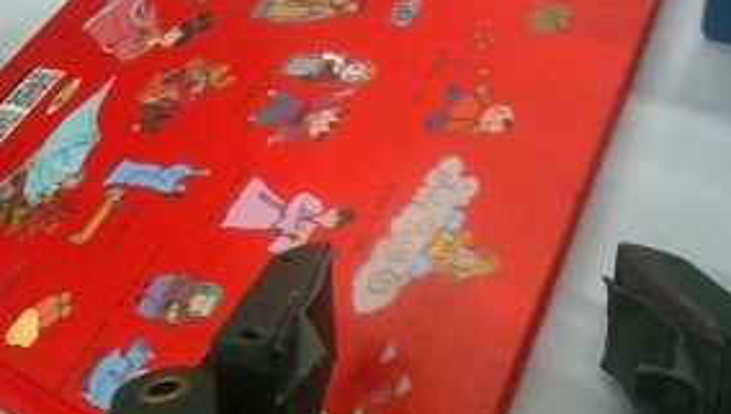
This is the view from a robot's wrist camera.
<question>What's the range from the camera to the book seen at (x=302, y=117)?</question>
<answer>About 17.5 centimetres.</answer>
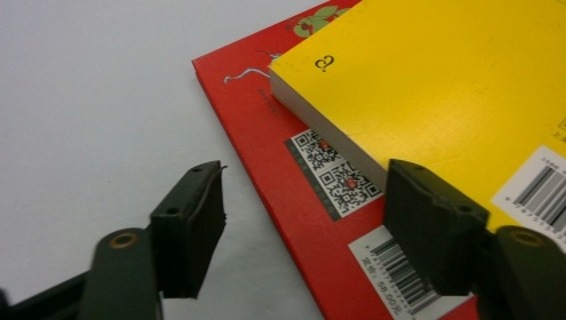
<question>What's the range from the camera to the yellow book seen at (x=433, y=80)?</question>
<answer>About 11.8 centimetres.</answer>
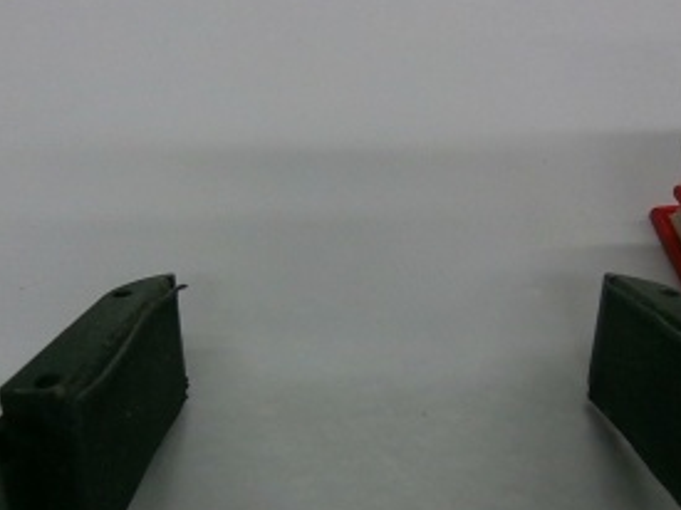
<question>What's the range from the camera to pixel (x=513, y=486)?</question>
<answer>About 9.4 centimetres.</answer>
